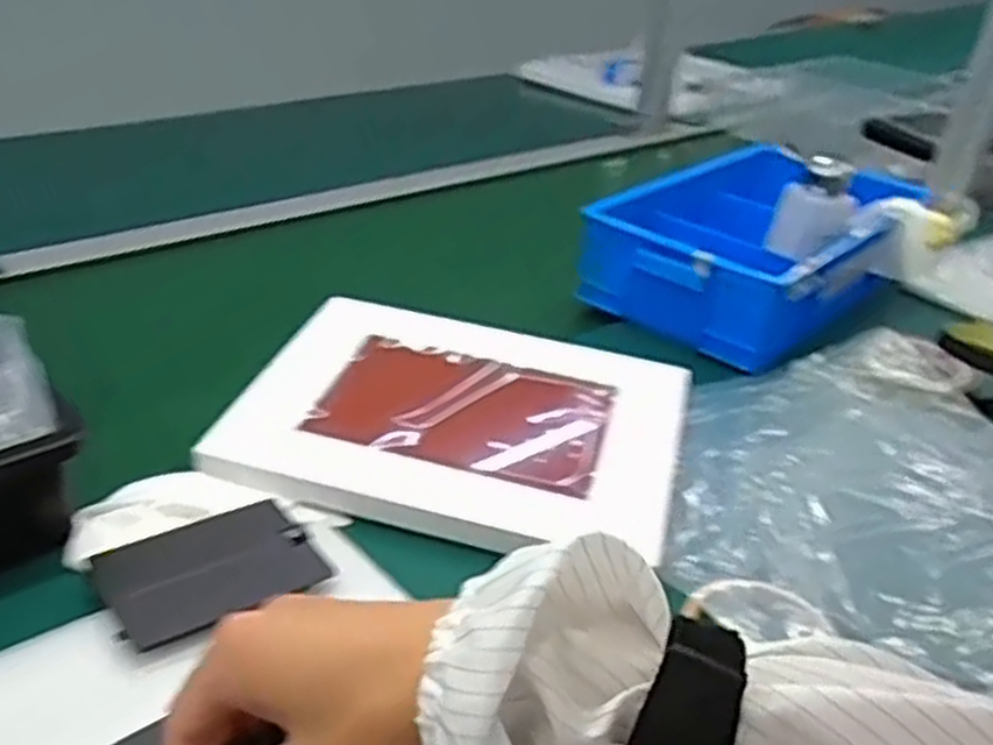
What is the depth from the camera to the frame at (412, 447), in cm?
64.9
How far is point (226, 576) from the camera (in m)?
0.516
